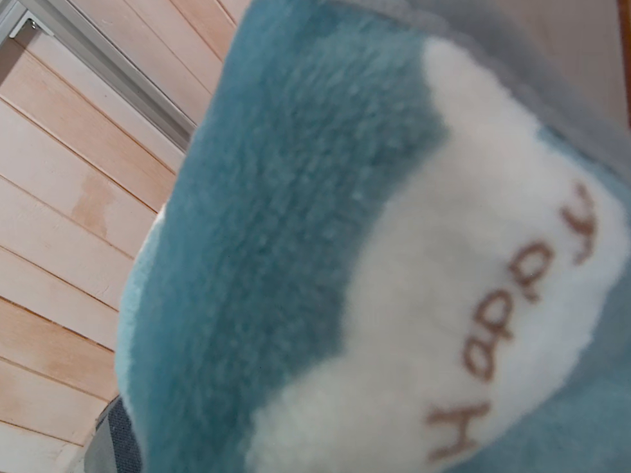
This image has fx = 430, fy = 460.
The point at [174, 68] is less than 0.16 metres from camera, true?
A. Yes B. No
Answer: B
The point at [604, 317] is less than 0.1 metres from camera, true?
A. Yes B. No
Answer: A
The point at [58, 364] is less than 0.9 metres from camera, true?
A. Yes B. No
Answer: A
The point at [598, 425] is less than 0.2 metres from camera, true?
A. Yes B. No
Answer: A
